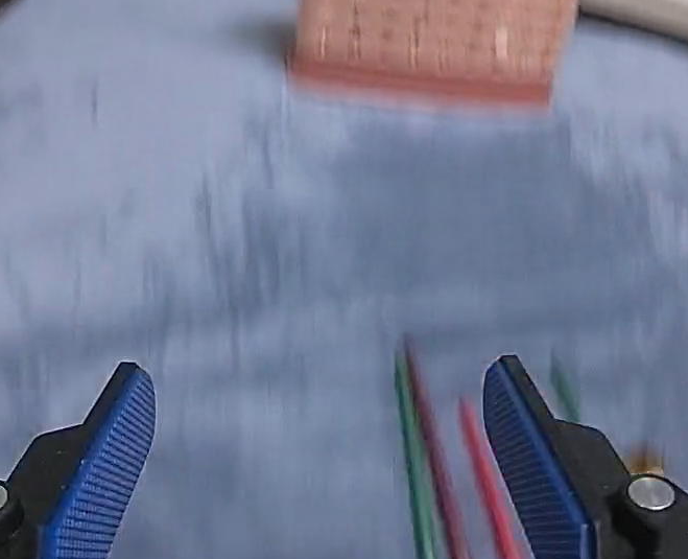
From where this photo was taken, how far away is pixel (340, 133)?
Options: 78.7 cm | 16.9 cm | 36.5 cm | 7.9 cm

36.5 cm

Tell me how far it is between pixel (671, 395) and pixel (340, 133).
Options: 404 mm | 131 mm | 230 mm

230 mm

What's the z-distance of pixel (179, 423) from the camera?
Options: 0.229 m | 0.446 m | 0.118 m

0.229 m

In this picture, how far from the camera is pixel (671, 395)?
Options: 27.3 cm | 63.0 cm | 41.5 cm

27.3 cm

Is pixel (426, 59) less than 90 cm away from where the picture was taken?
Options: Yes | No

Yes

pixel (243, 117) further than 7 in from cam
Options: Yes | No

Yes

